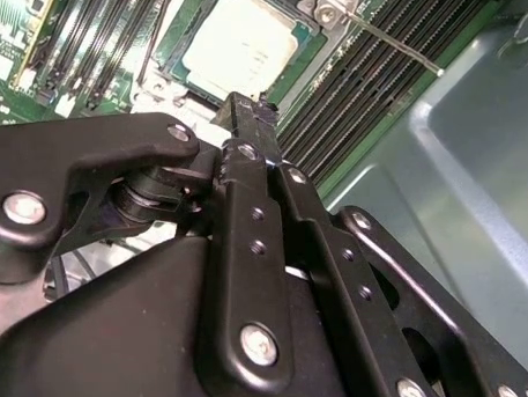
how wide the silver-topped cpu at [242, 46] is? [centimeters] Digits only.
4.2
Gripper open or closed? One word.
Closed
What is the distance between the camera and the silver-topped cpu at [242, 46]? [centimeters] Digits only.
20.6
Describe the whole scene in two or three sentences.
A black mechanical gripper with silver screws reaches over a green circuit board. Beyond its tips is a square, silver-topped processor, with rows of long slots on either side. A smooth grey metal panel runs down the right side.
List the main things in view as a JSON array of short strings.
["black gripper", "silver-topped CPU", "green circuit board", "dark memory slots", "grey metal panel"]
